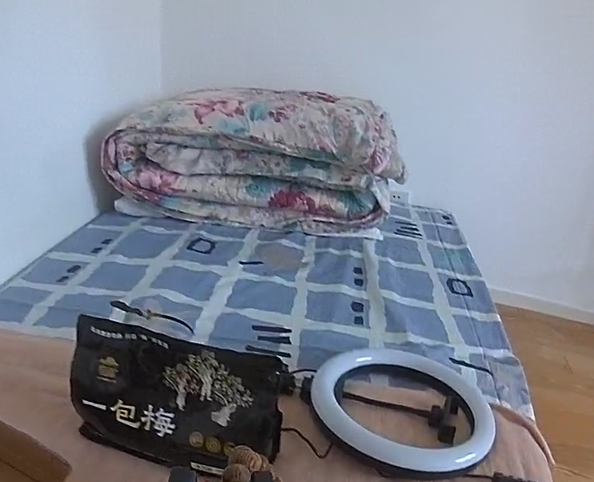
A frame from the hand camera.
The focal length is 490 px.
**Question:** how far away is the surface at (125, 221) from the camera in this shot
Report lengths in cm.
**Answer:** Maybe 123.6 cm.

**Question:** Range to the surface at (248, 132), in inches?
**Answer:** 44.9 in, roughly.

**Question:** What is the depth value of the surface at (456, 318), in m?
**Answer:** 0.926 m from the camera.

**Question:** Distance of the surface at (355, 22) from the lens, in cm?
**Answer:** 149.5 cm or so.

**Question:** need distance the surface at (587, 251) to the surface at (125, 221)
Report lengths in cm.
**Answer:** 158.9 cm

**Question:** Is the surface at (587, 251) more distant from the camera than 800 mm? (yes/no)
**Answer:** Yes

